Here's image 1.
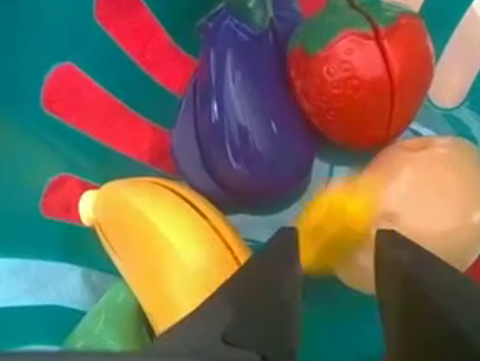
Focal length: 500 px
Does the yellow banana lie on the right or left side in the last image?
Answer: Left.
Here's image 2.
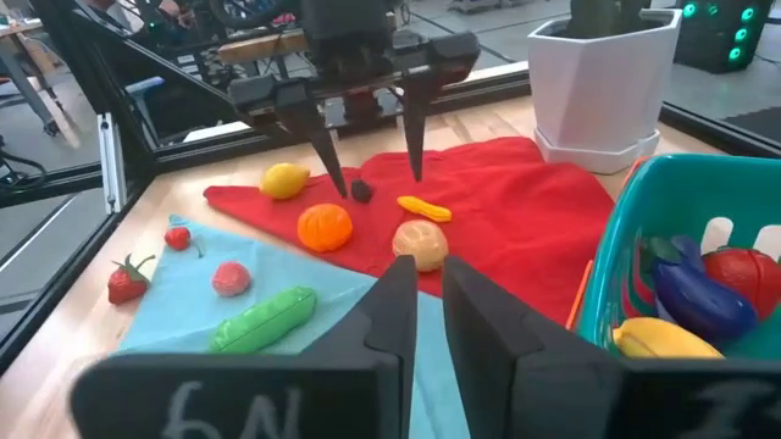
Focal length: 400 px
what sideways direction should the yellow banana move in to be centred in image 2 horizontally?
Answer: Left.
